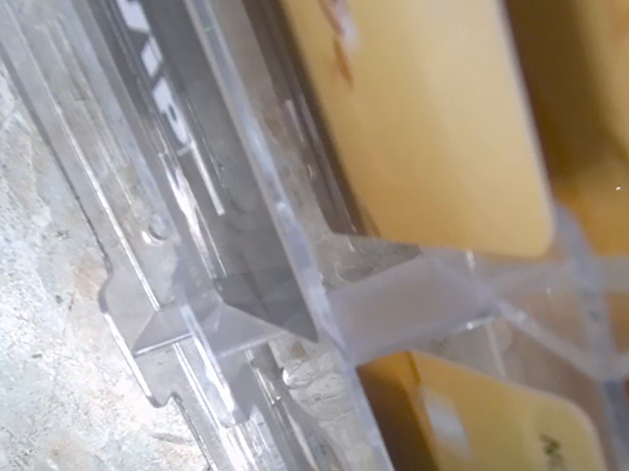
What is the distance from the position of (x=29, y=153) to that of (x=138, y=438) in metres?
0.077

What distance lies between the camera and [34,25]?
0.146 m

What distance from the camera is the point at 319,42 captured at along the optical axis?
0.068 metres

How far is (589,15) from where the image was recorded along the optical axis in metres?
0.047

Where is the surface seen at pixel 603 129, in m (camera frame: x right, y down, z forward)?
(0.026, -0.009, 0.050)

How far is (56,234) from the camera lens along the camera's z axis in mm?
156

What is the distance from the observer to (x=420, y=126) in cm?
5.9

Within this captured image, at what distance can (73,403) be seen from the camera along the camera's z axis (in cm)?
16.5

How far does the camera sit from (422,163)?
0.202 ft

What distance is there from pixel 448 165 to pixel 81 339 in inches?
5.22

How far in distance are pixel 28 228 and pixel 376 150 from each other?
11.9 centimetres

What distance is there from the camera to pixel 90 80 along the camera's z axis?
0.478 feet

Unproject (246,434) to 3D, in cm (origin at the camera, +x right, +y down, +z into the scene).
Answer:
(-1.9, 5.4, 16.3)
